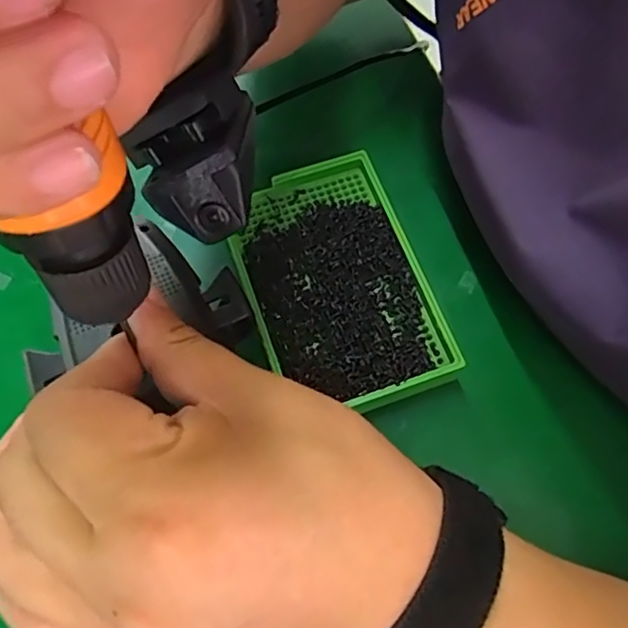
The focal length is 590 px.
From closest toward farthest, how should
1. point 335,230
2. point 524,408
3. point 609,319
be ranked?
point 609,319 → point 335,230 → point 524,408

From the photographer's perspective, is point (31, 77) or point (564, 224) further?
point (564, 224)

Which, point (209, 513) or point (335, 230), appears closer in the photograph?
point (209, 513)

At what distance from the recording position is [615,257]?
0.23 metres

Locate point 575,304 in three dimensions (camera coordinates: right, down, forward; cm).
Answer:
(11.3, -0.4, 25.3)

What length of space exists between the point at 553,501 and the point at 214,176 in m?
0.26

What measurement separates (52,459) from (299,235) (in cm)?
20.3

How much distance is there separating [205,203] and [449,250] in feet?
0.63

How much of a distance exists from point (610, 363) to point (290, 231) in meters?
0.17

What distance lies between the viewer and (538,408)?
35.8cm

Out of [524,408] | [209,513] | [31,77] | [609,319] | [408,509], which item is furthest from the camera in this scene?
[524,408]

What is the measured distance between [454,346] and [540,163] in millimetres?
95

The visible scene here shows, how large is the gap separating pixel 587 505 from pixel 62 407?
0.931 ft

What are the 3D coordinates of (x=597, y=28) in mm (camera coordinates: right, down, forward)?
(112, -113, 230)

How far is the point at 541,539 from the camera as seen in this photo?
12.41 inches

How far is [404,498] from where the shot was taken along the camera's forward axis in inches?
6.63

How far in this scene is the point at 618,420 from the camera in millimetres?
343

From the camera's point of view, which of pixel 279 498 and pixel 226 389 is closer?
pixel 279 498

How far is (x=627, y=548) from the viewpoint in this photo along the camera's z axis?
0.30 m

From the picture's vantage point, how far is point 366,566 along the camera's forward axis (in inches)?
6.25

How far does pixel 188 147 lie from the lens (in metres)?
0.19

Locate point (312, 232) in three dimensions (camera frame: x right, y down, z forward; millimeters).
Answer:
(-1, -45, 323)

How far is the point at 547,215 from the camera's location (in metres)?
0.27
